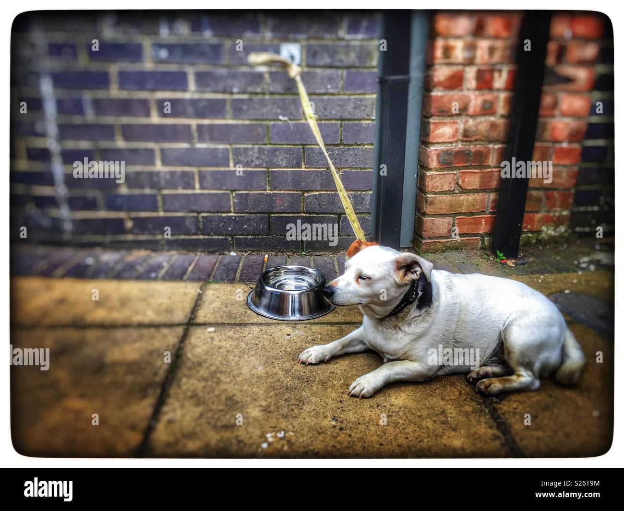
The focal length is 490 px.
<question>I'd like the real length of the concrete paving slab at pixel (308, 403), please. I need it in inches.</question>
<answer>Estimated 31.7 inches.</answer>
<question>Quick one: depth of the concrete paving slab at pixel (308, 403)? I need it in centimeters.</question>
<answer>That's 125.0 centimeters.</answer>
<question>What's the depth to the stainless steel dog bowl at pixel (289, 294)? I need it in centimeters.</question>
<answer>The depth is 142.4 centimeters.</answer>
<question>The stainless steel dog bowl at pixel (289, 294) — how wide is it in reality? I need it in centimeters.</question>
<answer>That'd be about 22.0 centimeters.</answer>
